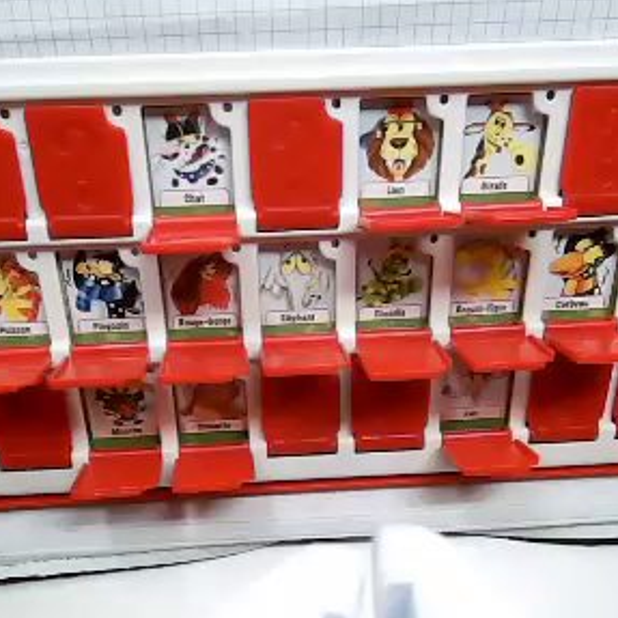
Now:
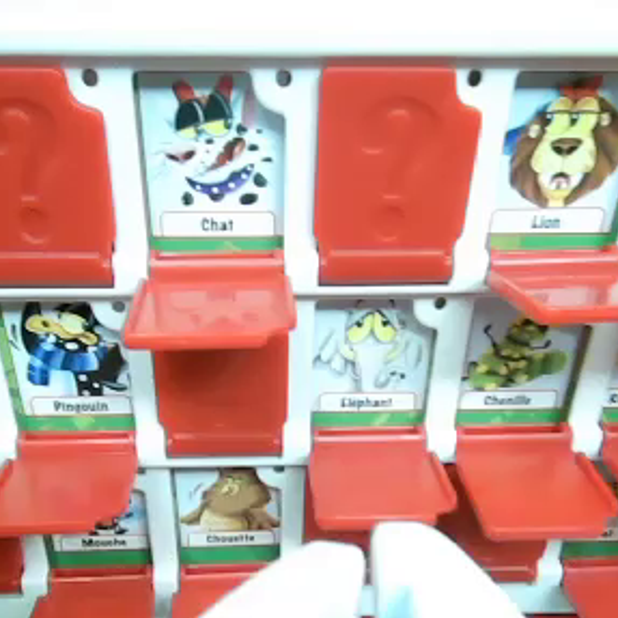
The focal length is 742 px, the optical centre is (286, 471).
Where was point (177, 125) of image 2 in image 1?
[167, 138]
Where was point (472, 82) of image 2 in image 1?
[335, 106]
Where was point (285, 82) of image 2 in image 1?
[228, 109]
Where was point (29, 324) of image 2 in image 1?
[78, 268]
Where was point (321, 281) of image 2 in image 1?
[259, 228]
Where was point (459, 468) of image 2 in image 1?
[360, 356]
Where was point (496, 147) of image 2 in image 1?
[354, 143]
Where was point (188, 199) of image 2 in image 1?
[175, 182]
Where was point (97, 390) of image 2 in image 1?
[121, 314]
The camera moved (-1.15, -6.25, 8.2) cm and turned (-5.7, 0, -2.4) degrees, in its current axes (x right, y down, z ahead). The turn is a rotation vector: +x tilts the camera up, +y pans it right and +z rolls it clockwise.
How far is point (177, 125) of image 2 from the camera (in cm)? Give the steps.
In image 1: (167, 138)
Lens distortion: small
Without the rotation = (167, 138) rotated by (5.7, 0, 2.4) degrees = (177, 40)
Disparity in y = 40 - 125 = -85 px
Pixels from centre = 40 - 471 = -431 px
Depth = (focal length * move down - pixels from centre * move ahead) / disparity = (742 * (-6.25) - (-431) * 8.2) / (-85) = (-4637.5 - (-3534.2)) / (-85) = -1103.3 / (-85) = 13.0 cm
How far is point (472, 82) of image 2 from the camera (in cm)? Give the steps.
In image 1: (335, 106)
Lens distortion: small
Without the rotation = (335, 106) rotated by (5.7, 0, 2.4) degrees = (355, 12)
Disparity in x = 355 - 472 = -117 px
Pixels from centre = 355 - 286 = 69 px
Depth = (focal length * move right - pixels from centre * move ahead) / disparity = (742 * (-1.15) - 69 * 8.2) / (-117) = (-853.3 - 565.8) / (-117) = -1419.1 / (-117) = 12.1 cm
